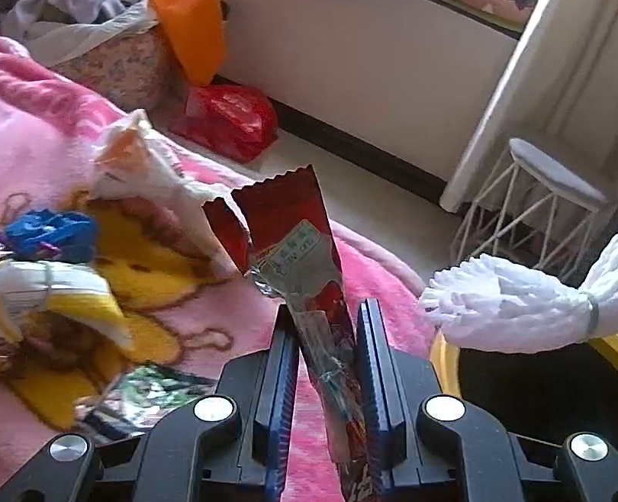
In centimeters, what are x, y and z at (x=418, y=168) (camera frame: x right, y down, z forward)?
(38.1, -28.5, 158.6)

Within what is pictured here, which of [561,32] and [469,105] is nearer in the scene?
[561,32]

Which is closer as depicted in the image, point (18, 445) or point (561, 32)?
point (18, 445)

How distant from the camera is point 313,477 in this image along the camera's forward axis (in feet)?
0.837

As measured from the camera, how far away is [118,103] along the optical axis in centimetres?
136.3

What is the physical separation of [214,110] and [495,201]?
0.915 m

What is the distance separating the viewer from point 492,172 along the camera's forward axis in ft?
4.019

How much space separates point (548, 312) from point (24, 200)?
1.252ft

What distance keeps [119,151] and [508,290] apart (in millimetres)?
306

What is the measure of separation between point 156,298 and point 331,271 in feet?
0.795

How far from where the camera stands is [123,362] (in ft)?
0.903

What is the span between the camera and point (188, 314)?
1.052 ft

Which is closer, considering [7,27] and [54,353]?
[54,353]

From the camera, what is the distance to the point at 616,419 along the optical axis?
37.5cm

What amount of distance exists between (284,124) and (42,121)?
1339mm

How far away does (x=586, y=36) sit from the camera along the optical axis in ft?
3.445

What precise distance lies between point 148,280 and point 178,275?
0.082ft

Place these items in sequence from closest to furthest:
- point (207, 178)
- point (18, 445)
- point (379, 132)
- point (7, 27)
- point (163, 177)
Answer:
point (18, 445)
point (163, 177)
point (207, 178)
point (7, 27)
point (379, 132)

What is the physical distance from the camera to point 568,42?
105.3cm

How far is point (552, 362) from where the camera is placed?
428 mm

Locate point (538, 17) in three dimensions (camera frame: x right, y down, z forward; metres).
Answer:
(0.586, -0.583, 0.986)

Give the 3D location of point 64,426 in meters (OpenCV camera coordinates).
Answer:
(-0.135, 0.100, 0.223)

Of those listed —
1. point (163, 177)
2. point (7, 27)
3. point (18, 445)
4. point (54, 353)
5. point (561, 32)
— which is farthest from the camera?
point (7, 27)
